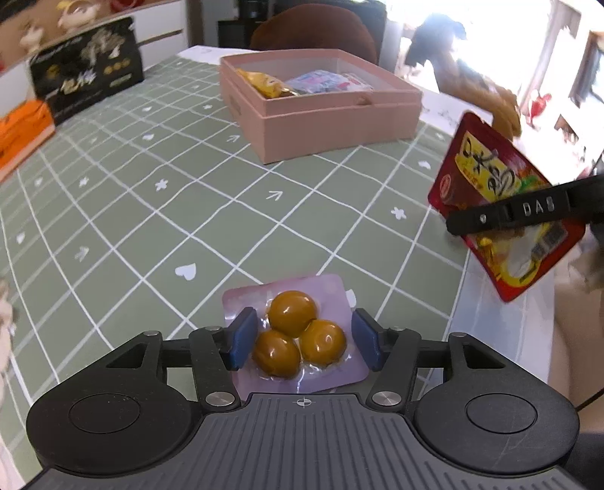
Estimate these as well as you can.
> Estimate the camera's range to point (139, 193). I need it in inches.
9.2
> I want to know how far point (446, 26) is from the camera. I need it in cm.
136.5
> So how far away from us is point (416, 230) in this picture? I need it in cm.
22.5
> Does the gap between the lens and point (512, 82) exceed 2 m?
Yes
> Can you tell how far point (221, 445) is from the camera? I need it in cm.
4.5
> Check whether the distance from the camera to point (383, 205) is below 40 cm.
Yes
